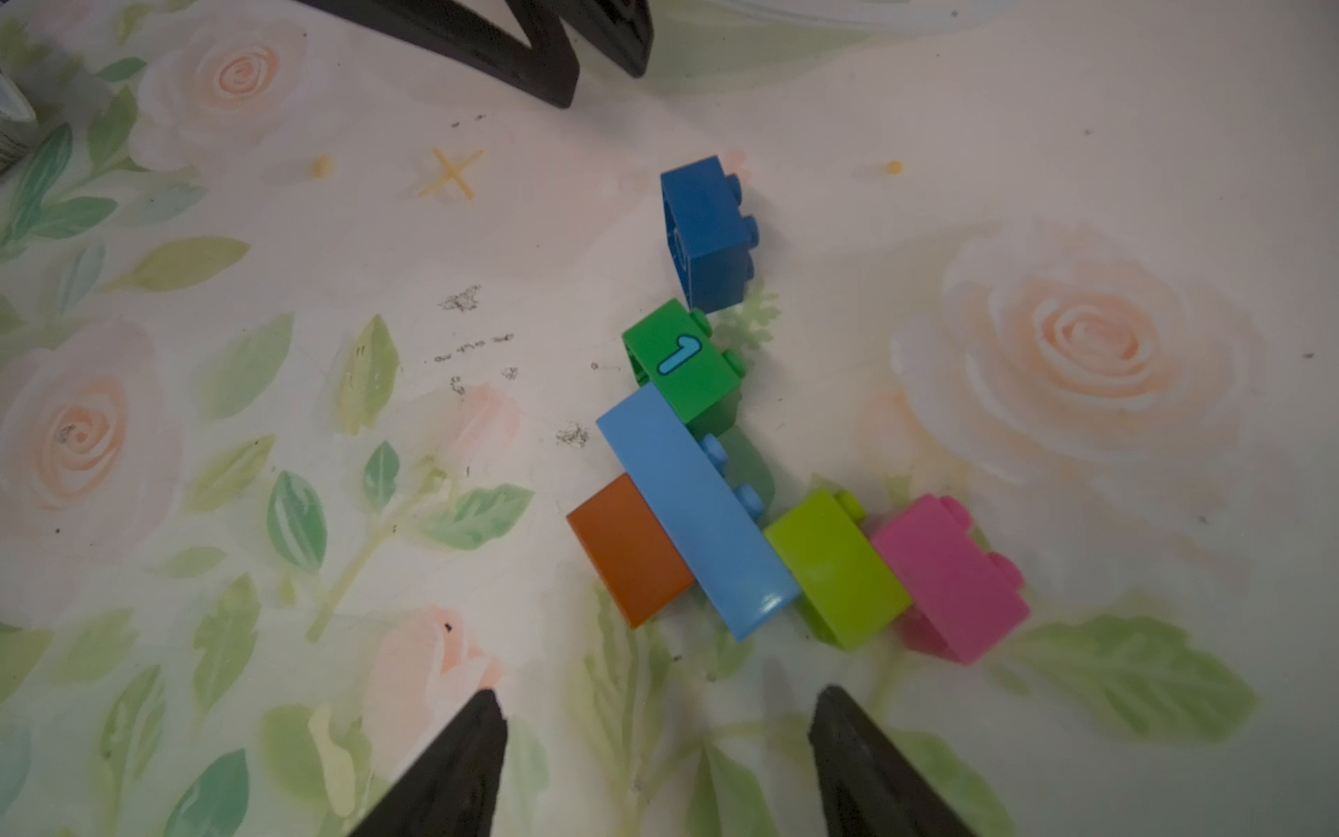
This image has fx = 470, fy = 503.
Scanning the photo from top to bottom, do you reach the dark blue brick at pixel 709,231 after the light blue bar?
no
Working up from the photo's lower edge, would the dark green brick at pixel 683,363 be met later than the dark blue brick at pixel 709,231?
no
